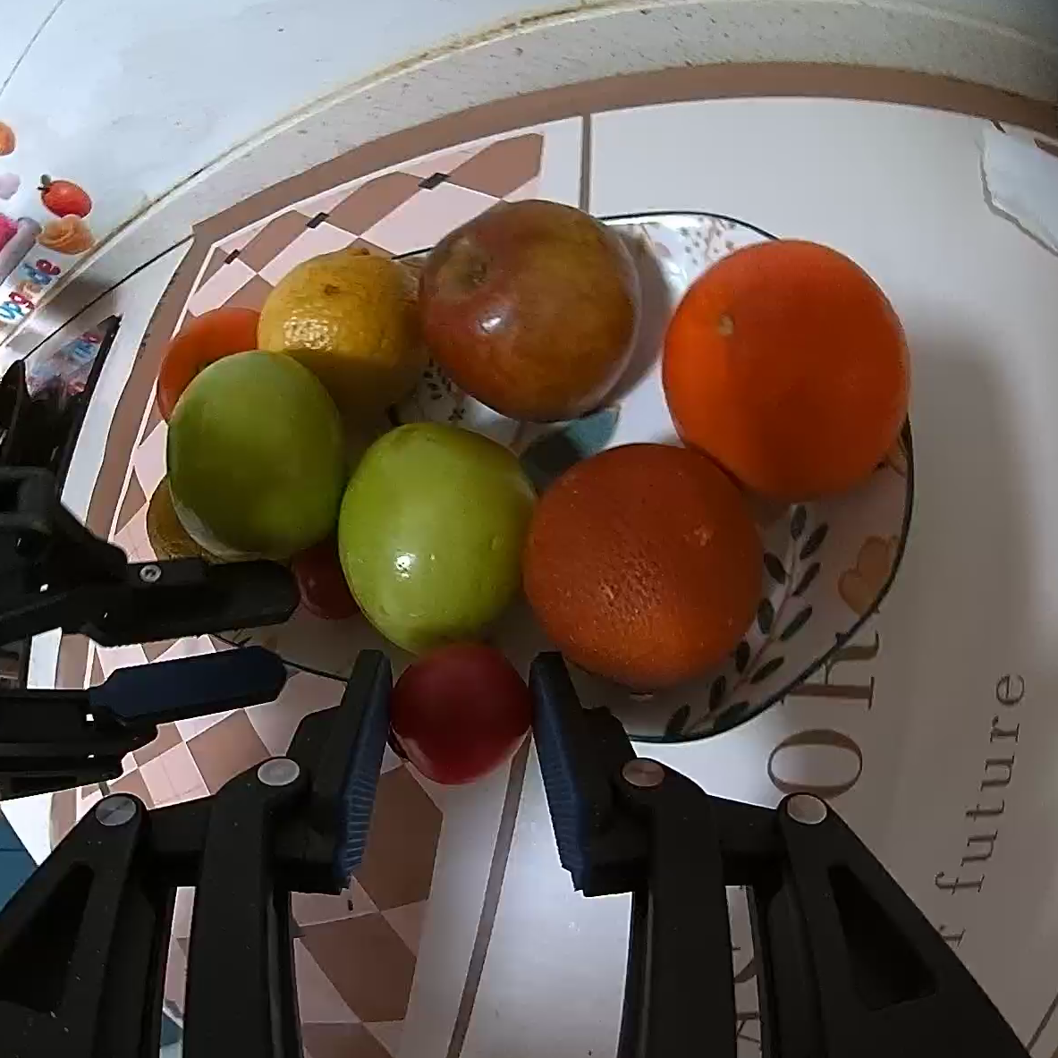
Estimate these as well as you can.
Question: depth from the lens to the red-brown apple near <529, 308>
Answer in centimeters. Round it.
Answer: 13 cm from the camera.

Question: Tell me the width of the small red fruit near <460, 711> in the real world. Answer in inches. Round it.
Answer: Maybe 1 in.

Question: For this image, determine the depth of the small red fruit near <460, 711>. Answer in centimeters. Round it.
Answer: 10 cm.

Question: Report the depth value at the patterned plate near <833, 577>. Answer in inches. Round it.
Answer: Roughly 4 in from the viewpoint.

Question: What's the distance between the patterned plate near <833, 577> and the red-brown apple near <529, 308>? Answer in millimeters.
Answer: Straight line: 100 mm.

